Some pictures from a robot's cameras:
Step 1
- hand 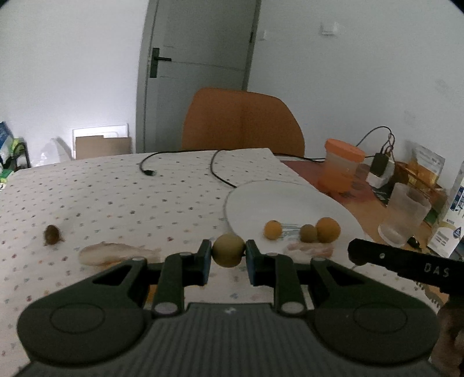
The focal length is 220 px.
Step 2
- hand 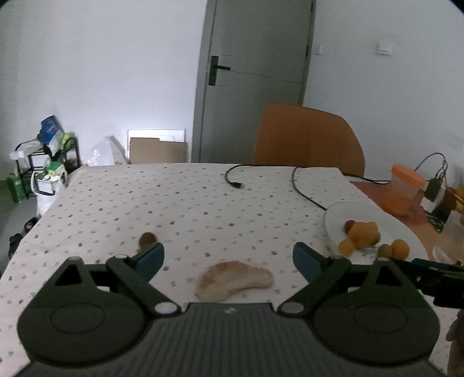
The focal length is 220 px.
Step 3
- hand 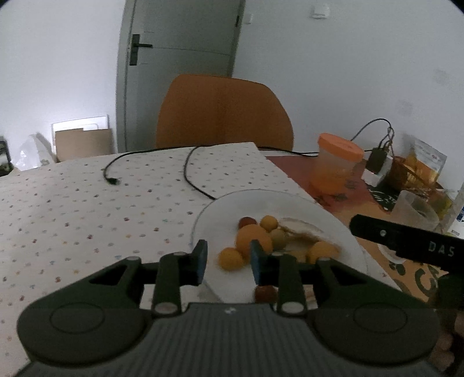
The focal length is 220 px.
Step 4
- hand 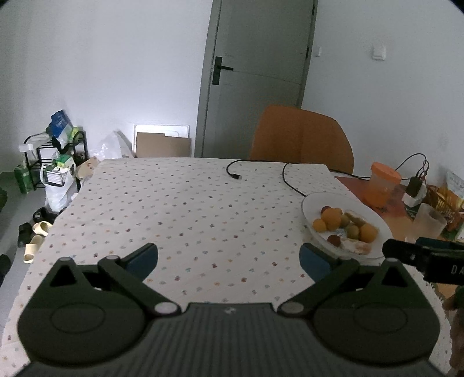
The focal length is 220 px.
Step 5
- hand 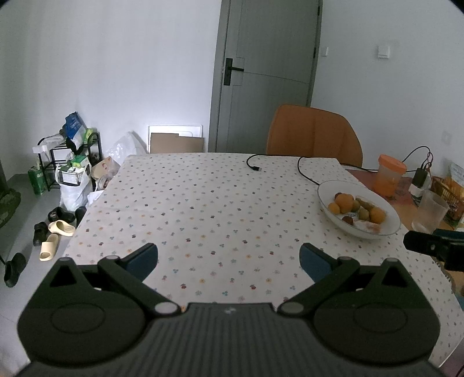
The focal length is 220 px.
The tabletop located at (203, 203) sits 0.413 metres from the camera.
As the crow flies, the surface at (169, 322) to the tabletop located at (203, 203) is 0.364 metres.
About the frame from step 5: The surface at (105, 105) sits 1.484 metres from the camera.
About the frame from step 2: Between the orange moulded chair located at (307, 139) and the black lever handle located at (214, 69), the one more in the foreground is the orange moulded chair.
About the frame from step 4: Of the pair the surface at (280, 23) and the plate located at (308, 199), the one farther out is the surface at (280, 23).
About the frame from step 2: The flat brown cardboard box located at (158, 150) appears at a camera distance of 1.519 metres.
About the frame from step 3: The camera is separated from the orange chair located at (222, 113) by 0.676 metres.
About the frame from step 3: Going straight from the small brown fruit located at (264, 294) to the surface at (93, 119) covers 1.563 metres.
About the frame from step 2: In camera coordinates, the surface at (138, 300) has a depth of 0.063 metres.
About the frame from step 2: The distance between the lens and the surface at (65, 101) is 1.234 metres.
